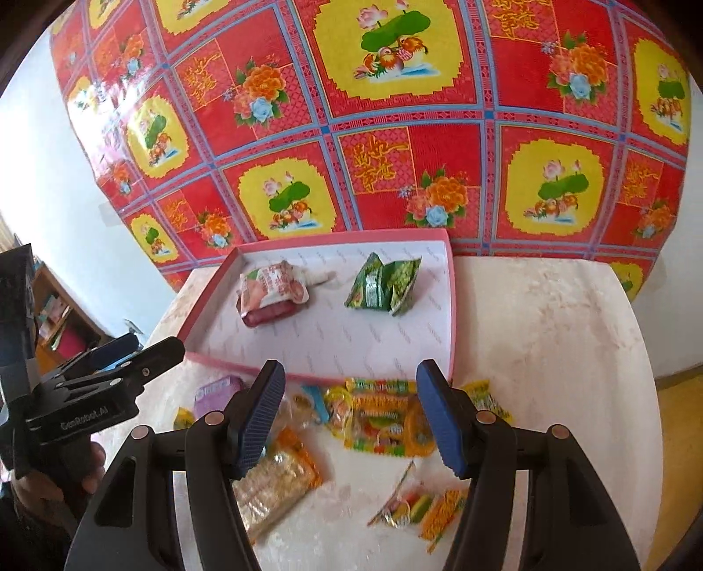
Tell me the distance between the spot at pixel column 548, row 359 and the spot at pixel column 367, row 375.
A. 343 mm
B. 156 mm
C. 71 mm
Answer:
B
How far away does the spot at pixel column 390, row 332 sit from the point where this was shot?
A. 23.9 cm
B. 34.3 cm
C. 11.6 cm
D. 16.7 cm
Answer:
A
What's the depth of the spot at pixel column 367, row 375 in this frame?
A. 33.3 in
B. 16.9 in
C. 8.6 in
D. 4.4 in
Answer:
C
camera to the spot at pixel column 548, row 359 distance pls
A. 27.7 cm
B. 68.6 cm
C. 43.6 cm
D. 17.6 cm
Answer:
D
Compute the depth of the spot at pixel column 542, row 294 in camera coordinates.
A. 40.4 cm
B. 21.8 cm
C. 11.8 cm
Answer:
B
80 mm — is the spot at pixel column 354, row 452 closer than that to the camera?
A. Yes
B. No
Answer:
B
